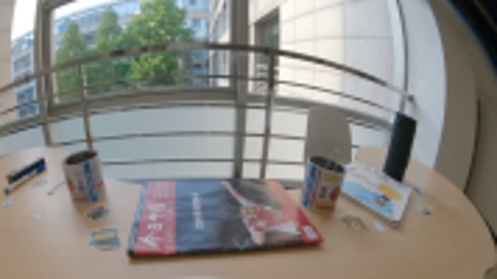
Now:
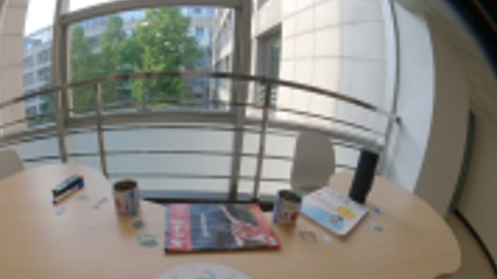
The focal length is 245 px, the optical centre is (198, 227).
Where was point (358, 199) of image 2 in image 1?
[396, 176]
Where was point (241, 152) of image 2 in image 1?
[245, 131]
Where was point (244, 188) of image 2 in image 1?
[249, 172]
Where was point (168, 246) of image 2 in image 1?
[135, 247]
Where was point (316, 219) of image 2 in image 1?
[360, 199]
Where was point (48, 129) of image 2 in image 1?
[33, 119]
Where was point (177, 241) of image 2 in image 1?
[150, 238]
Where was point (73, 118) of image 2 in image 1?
[59, 104]
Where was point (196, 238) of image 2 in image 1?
[184, 232]
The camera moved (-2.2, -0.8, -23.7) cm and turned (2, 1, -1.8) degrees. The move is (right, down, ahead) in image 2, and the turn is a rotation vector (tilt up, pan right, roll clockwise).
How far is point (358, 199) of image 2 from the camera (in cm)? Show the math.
Same point in image 1: (396, 176)
Lens distortion: too large to triangulate
Depth by eye ≈ 79.4 cm
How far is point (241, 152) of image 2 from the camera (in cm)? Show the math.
Same point in image 1: (245, 131)
Lens distortion: too large to triangulate
Depth by eye ≈ 193.3 cm
